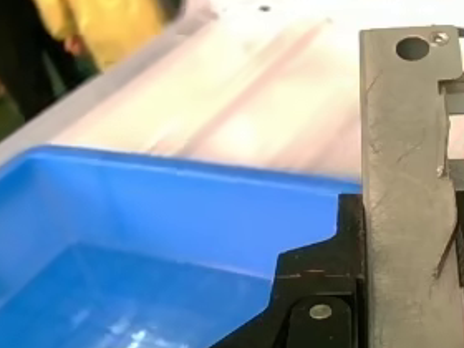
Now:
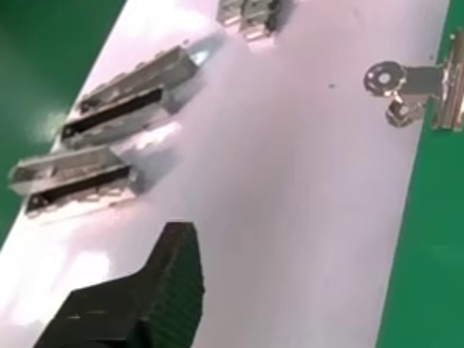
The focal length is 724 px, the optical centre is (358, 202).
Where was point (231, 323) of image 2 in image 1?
out of view
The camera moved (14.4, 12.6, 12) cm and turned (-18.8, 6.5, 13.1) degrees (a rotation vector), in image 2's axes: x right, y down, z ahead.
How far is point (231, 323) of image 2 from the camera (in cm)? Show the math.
Match in image 1: out of view, so can't triangulate
Estimated depth ≈ 51.3 cm
